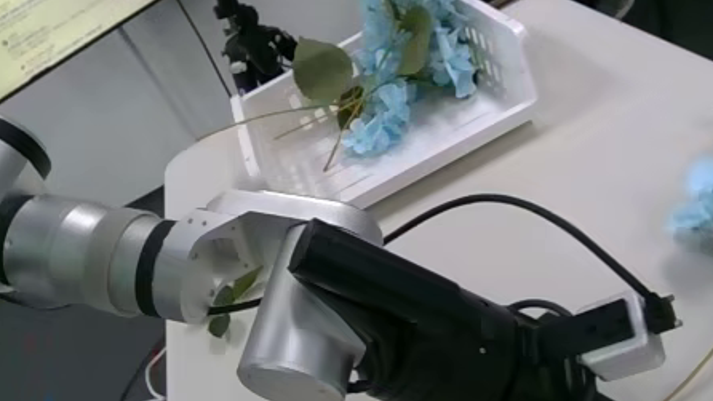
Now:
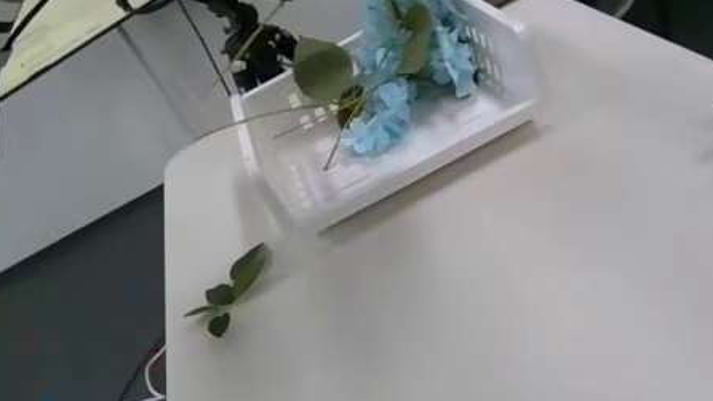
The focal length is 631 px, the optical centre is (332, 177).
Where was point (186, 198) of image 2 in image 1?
[186, 199]
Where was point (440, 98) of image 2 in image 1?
[440, 99]
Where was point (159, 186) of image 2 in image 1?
[159, 187]
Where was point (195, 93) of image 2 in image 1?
[196, 94]
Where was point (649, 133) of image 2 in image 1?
[649, 134]
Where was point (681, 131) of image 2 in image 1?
[681, 132]
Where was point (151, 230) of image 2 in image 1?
hidden
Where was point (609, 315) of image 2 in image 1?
hidden
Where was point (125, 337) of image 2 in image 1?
[125, 339]
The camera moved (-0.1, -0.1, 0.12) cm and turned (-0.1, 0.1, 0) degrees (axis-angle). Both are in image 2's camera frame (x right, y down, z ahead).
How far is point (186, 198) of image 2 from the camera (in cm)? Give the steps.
In image 1: (186, 199)
Lens distortion: small
With the camera's turn undone = (186, 199) rotated by (0.1, -0.1, 0) degrees = (185, 198)
Shift in x = 185 - 186 = -1 px, too small to triangulate
Estimated depth: about 101.4 cm
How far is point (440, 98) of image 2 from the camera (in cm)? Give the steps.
In image 1: (440, 99)
Lens distortion: small
With the camera's turn undone = (440, 99) rotated by (0.1, -0.1, 0) degrees = (439, 98)
Shift in x = 439 - 440 = -1 px, too small to triangulate
Estimated depth: about 89.9 cm
